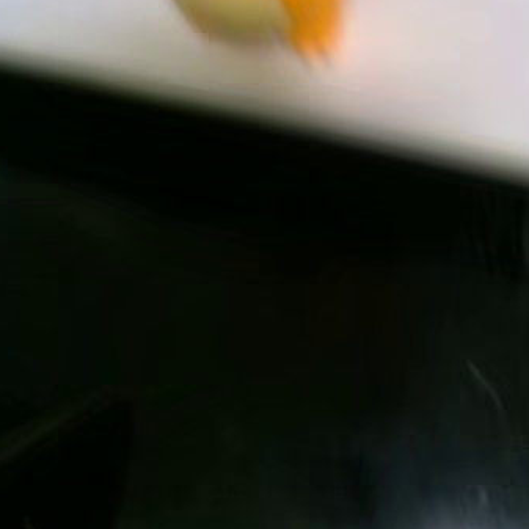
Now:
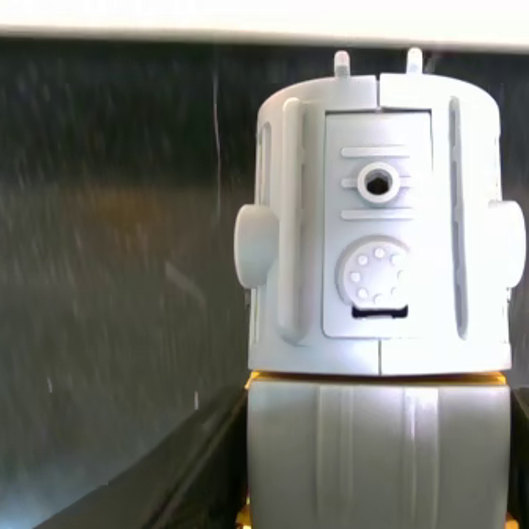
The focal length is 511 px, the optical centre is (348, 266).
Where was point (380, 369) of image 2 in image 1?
out of view
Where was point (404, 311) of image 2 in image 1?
out of view
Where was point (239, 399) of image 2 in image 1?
on the gripper
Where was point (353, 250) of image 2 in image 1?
out of view
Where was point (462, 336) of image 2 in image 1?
out of view
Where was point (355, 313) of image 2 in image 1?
out of view
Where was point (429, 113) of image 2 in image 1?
out of view
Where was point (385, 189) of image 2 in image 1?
out of view
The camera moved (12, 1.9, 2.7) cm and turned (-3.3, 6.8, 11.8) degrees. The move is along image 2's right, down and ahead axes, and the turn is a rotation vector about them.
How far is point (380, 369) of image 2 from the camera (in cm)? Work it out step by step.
In image 1: out of view, so can't triangulate
Depth by eye: about 7.9 cm
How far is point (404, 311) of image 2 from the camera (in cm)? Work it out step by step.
In image 1: out of view, so can't triangulate
Depth by eye: about 8.0 cm
